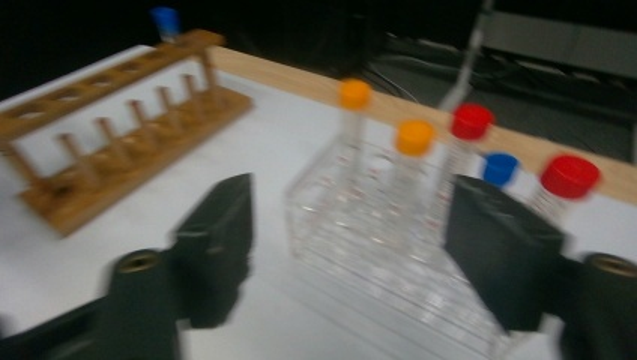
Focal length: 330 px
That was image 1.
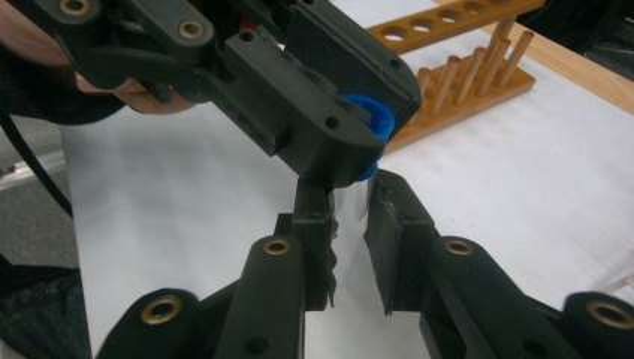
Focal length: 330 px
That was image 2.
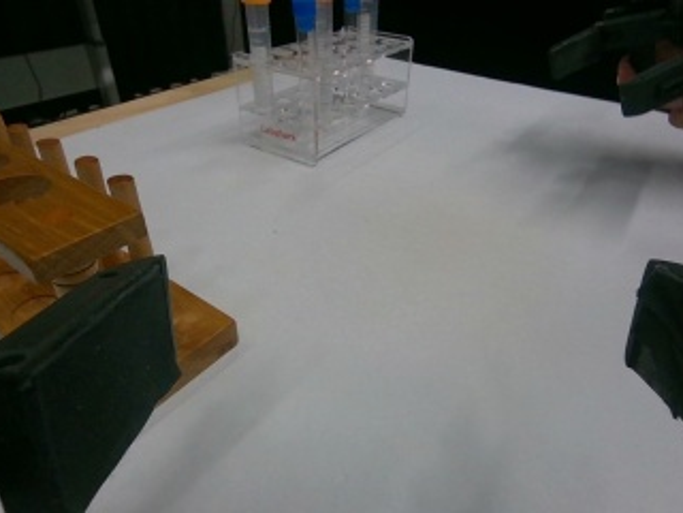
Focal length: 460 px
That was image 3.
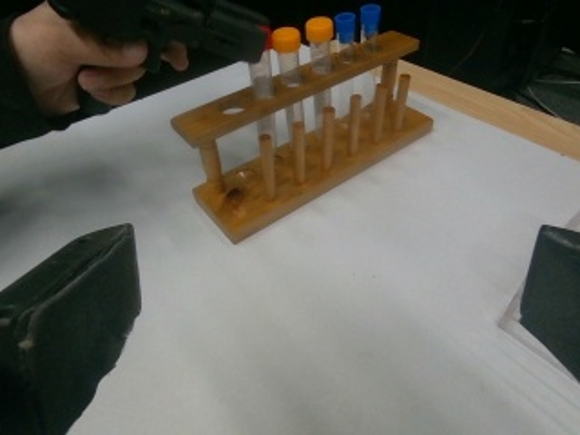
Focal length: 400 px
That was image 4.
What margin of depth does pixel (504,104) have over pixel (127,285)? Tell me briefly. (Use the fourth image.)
About 15.5 inches.

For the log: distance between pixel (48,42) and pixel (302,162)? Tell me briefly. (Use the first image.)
I get 36.0 inches.

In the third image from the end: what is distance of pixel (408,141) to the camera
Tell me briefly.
It's roughly 11.7 inches from the lens.

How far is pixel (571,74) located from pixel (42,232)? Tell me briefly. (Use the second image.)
The distance is about 52.9 inches.

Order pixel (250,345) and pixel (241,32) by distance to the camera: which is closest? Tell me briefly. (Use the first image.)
It looks like pixel (250,345) is nearer.

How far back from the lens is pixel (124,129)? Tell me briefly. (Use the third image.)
The camera is 16.9 inches from pixel (124,129).

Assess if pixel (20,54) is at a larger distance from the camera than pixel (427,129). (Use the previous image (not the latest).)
Yes

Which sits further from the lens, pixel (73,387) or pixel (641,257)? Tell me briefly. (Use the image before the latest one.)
I'd go with pixel (641,257).

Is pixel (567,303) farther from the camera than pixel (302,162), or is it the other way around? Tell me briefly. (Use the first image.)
Pixel (302,162) is further away.

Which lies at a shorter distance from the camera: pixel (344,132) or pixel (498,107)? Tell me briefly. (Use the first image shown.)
I'd say pixel (344,132).

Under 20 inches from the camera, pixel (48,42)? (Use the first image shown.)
No

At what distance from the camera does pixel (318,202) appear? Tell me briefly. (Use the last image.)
I'd estimate 13.4 inches.

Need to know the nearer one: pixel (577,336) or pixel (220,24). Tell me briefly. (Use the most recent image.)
Pixel (577,336) is nearer.

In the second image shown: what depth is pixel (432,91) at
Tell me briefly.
The depth is 12.7 inches.

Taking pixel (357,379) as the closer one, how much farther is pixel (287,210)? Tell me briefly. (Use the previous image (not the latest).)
Something like 4.5 inches.

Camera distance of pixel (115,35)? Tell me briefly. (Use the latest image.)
Approximately 9.2 inches.

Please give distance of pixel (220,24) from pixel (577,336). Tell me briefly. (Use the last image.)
That's roughly 9.8 inches.

